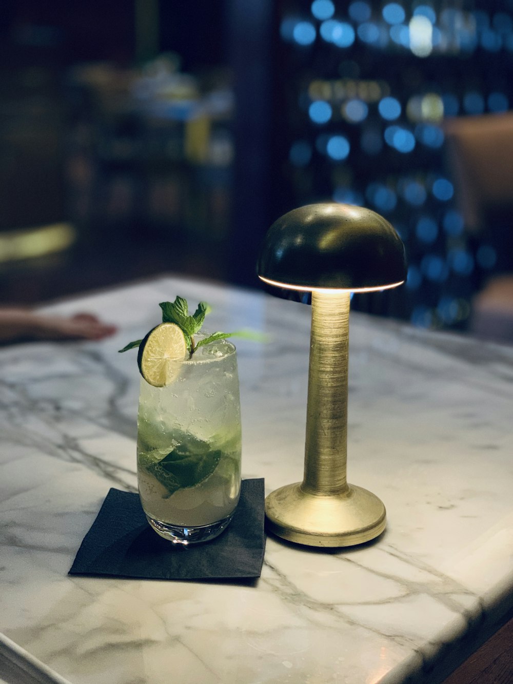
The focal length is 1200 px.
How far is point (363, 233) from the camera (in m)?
0.80
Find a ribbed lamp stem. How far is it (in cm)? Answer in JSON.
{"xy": [328, 395], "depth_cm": 85.5}
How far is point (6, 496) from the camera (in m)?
0.93
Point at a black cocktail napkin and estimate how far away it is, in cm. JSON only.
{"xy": [169, 559], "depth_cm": 83.8}
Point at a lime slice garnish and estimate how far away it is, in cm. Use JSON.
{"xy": [162, 354], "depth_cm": 81.3}
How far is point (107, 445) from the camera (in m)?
1.02
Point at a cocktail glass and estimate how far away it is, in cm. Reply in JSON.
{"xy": [191, 447], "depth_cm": 81.9}
